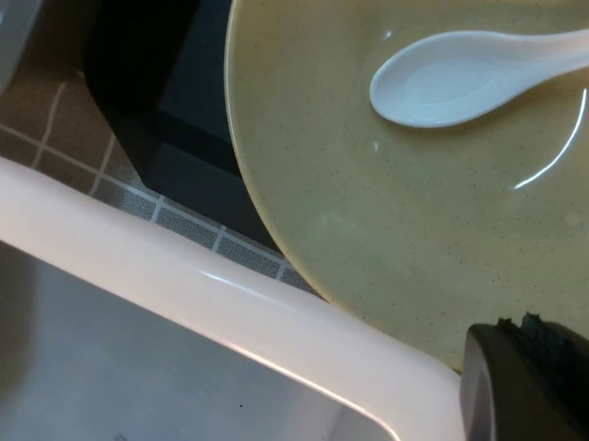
Checking: how far is point x=470, y=408 from point x=564, y=233 in centimeters? Number only.
=> 15.8
Point to the wide yellow bowl, then give the depth in centimeters. If something is missing from the image, reply "NOT_FOUND".
=> x=429, y=233, 25.0 cm
what depth is point x=344, y=285 at
I need it in centimeters. Number only.
=> 21.5
